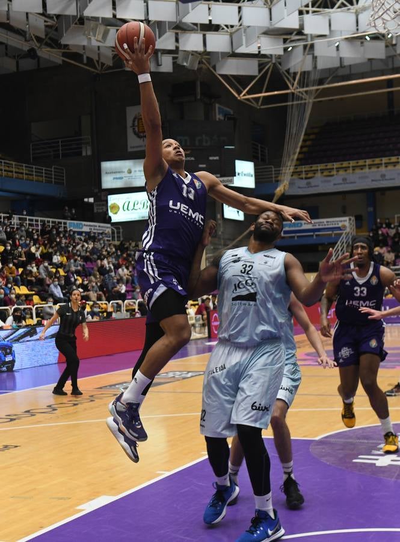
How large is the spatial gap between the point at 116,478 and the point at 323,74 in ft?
93.6

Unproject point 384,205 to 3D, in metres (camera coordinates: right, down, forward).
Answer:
(10.80, -3.83, 40.06)

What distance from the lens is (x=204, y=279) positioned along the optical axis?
188 inches

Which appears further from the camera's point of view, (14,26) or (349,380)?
(14,26)

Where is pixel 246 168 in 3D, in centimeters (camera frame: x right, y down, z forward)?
(239, -527, 3528)

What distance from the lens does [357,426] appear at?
326 inches

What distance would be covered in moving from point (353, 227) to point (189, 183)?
32.4 m

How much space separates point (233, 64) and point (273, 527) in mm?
26291

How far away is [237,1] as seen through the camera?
26.2 meters

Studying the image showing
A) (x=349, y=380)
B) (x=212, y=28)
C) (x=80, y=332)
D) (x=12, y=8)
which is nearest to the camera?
(x=349, y=380)

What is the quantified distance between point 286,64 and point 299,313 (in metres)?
23.8

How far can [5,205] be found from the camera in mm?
34156

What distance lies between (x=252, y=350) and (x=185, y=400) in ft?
20.9

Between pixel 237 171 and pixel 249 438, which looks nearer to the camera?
pixel 249 438

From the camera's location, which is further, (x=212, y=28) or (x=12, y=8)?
(x=212, y=28)

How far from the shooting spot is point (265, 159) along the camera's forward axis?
4050 centimetres

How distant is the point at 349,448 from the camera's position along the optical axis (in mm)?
7129

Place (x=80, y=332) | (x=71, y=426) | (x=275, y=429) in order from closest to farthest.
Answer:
1. (x=275, y=429)
2. (x=71, y=426)
3. (x=80, y=332)

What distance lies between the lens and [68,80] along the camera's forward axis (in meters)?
34.9

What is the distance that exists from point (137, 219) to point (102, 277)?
357 inches

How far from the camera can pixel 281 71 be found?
1116 inches

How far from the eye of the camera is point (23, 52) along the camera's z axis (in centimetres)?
3394

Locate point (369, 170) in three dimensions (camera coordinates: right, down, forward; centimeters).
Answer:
(885, -524, 3575)
